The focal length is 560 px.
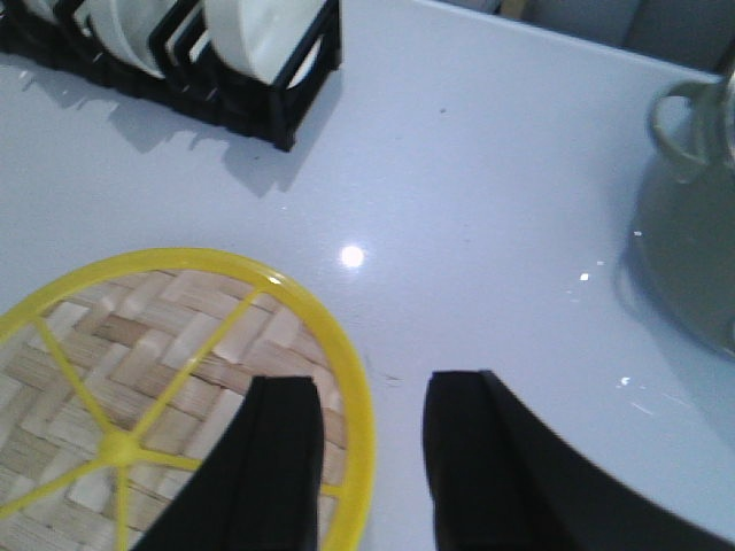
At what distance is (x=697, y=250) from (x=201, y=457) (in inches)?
13.68

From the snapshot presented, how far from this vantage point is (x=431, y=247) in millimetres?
466

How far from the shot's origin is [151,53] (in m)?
0.45

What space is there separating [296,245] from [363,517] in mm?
252

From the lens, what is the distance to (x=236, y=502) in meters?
0.08

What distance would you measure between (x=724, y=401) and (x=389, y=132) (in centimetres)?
33.9

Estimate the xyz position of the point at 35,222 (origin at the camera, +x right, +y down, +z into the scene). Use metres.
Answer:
(-0.272, -0.033, 0.473)

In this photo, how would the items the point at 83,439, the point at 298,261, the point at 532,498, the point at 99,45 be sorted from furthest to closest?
the point at 99,45
the point at 298,261
the point at 83,439
the point at 532,498

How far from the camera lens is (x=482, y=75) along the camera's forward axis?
545 mm

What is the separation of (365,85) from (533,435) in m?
0.49

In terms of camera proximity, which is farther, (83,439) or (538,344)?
(538,344)

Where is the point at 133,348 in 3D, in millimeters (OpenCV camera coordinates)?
(-108, 40, 267)

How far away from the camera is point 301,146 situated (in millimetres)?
507

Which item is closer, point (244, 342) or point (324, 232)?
point (244, 342)

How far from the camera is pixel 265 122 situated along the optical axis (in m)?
0.49

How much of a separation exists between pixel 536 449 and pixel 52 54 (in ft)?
1.93

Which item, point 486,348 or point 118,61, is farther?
point 118,61

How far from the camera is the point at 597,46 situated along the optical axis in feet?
1.84

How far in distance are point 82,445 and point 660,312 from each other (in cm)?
40.6

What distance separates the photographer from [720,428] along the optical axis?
406 millimetres

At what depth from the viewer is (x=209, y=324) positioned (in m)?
0.28

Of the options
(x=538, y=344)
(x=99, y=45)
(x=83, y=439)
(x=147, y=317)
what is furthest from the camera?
(x=99, y=45)

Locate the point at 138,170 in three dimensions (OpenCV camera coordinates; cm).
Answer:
(-19.6, -8.0, 49.5)
